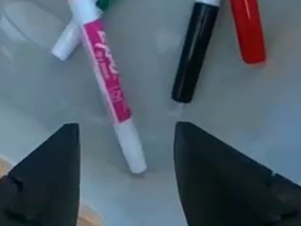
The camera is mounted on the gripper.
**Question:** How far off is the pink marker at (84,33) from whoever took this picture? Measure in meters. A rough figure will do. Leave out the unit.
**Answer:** 0.17

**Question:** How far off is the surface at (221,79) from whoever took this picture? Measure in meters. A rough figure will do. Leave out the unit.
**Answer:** 0.20

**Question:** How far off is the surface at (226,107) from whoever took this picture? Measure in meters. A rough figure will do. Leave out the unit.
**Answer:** 0.20

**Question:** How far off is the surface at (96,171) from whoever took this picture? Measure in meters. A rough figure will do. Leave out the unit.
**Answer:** 0.20

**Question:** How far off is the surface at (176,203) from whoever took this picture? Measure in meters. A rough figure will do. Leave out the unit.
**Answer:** 0.21

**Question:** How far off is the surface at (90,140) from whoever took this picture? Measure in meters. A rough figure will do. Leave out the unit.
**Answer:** 0.20

